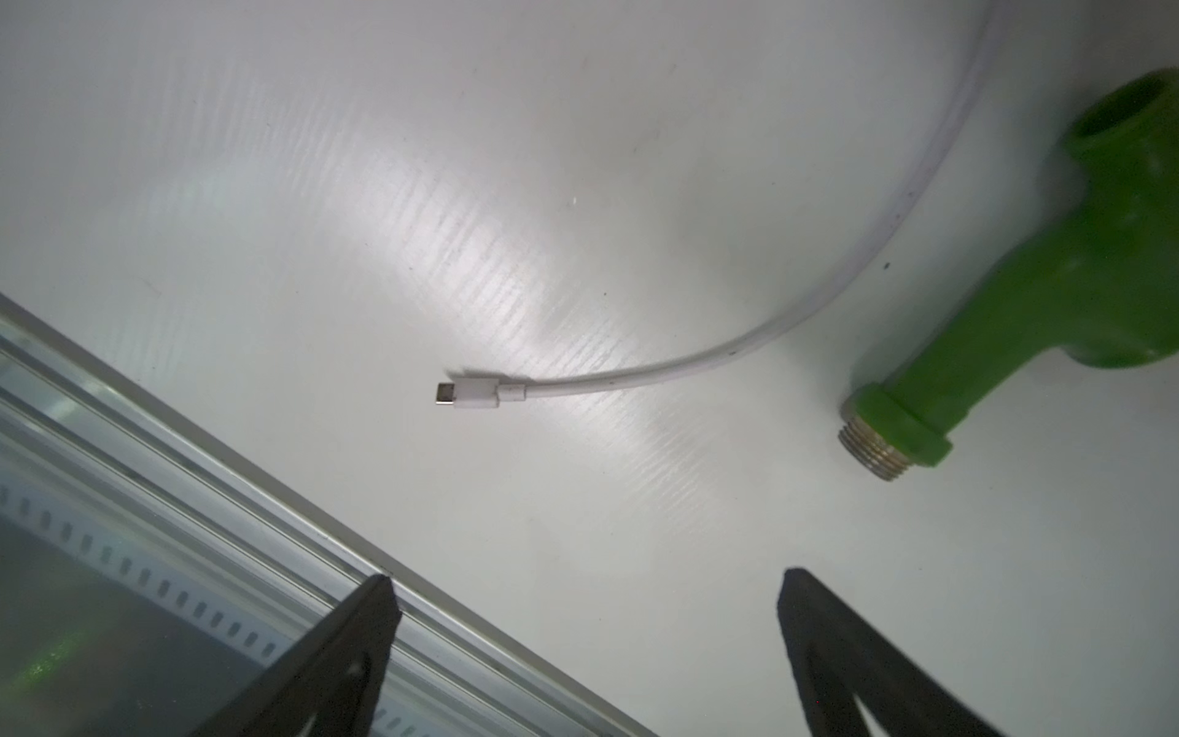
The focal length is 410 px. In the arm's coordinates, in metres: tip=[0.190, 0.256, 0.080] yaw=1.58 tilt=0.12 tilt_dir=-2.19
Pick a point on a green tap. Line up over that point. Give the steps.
Green tap: pixel (1070, 274)
Spot straight below the gripper: (603, 430)
Error right in the image ≈ 0.117 m
Error up in the image ≈ 0.064 m
Image right, in the arm's axes = (cos(yaw), sin(yaw)) = (cos(1.58), sin(1.58)) = (-0.009, 1.000)
Image up, in the arm's axes = (-sin(yaw), cos(yaw)) = (-1.000, -0.009)
Move = error right × image right + error up × image up = 0.117 × (-0.009, 1.000) + 0.064 × (-1.000, -0.009) = (-0.065, 0.116) m
Goal = tip + move = (0.190, 0.256) + (-0.065, 0.116) = (0.125, 0.372) m
Distance to move = √((-0.065)² + 0.116²) = 0.133 m
Lined up to begin with (within 0.02 m)? 0.133 ≥ 0.02, so no
